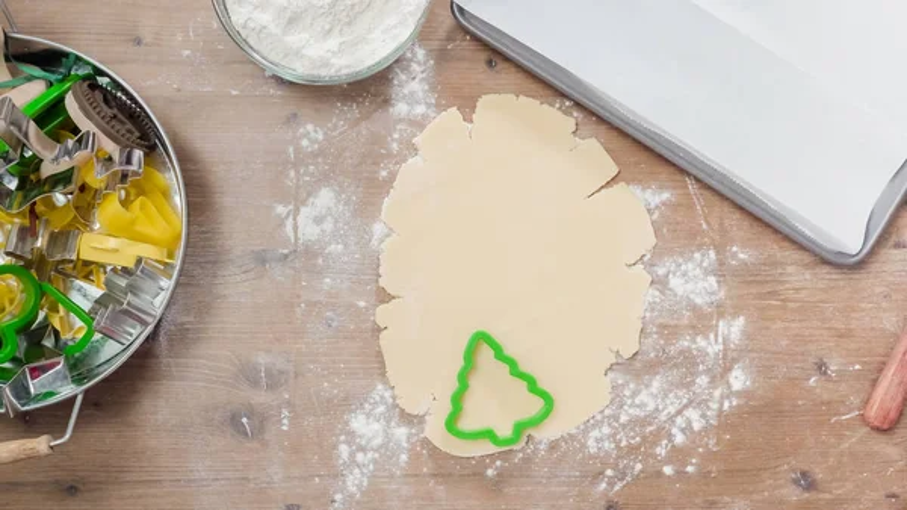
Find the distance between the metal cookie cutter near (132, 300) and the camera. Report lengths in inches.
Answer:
40.9 inches
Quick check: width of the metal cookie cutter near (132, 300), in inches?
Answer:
1.9 inches
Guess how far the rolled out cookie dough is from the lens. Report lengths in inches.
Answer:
43.3 inches
